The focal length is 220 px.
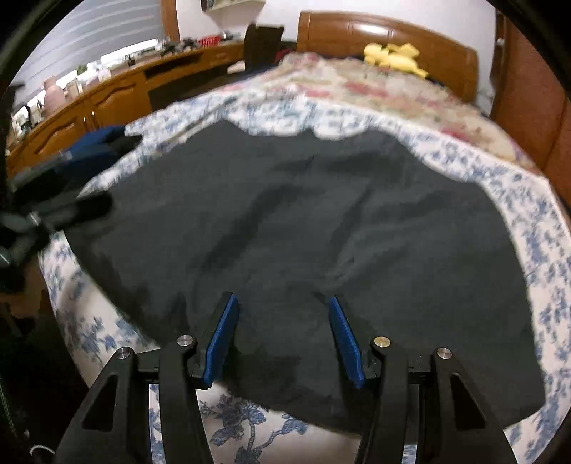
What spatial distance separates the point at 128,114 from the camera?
0.843 meters

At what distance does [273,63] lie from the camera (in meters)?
1.311

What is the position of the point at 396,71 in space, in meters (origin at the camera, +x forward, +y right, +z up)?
(1.192, 0.781, 1.278)

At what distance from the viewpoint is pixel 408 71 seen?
116.4cm

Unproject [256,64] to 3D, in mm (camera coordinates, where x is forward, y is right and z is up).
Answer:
(1163, -211, 1191)

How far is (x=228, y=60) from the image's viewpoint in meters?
1.364

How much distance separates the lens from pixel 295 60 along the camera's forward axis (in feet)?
4.367

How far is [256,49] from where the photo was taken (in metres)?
1.074

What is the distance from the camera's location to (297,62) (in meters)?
1.315

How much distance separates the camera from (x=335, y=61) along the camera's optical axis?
1.300 m

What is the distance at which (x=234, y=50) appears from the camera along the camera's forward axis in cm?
135.3
